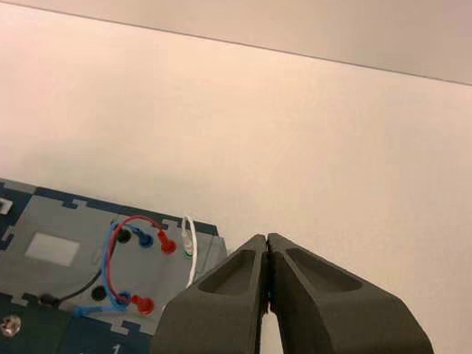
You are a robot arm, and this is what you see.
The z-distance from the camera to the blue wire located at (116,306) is 32.6 centimetres.
